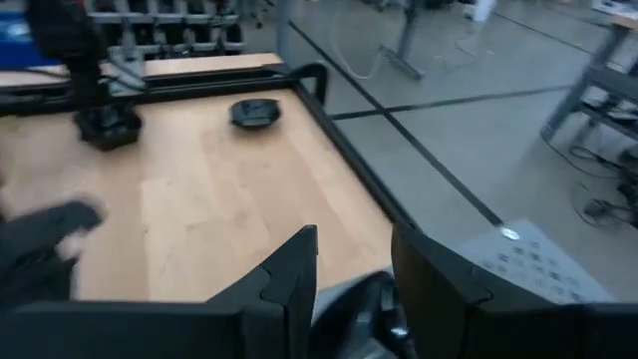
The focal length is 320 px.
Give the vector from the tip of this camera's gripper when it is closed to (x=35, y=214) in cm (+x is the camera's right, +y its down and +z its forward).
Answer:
(-16.8, 0.0, 6.7)

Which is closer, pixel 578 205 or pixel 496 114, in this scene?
pixel 578 205

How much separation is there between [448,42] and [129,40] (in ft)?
10.530

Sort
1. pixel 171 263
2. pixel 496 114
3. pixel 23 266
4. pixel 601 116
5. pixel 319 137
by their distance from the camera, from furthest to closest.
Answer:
pixel 496 114 → pixel 601 116 → pixel 319 137 → pixel 171 263 → pixel 23 266

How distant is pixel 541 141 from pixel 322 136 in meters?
2.369

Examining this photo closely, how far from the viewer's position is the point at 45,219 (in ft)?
0.582

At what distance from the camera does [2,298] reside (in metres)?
0.188

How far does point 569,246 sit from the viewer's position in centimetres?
158.6

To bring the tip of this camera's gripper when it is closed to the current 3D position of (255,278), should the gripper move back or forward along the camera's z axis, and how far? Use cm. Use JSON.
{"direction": "back", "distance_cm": 4.2}

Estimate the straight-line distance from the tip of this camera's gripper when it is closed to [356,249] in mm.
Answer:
301

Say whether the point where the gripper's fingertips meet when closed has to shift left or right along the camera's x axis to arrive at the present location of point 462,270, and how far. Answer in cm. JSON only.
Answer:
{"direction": "right", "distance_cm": 2.1}

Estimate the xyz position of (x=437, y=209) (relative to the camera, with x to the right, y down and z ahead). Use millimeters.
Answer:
(604, 149, 1665)

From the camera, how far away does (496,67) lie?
323.9 centimetres

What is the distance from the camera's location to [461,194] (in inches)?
69.80

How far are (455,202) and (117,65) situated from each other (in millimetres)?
1606

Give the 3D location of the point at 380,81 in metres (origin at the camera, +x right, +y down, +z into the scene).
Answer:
(0.508, -0.844, 2.727)

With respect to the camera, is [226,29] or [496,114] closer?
[226,29]

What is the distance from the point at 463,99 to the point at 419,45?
1122 millimetres

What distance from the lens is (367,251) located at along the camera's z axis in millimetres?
400

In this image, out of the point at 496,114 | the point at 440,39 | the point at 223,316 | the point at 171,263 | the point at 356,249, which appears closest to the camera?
the point at 223,316

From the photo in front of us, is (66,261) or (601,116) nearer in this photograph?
(66,261)

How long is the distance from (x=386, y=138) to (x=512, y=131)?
40.35 inches

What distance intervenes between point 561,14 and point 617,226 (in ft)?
15.993

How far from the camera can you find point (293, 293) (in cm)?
6.3

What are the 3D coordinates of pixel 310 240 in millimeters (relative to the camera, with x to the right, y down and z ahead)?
(-3, 17, 91)

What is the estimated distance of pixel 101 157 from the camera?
46.9 centimetres

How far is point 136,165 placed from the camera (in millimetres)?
466
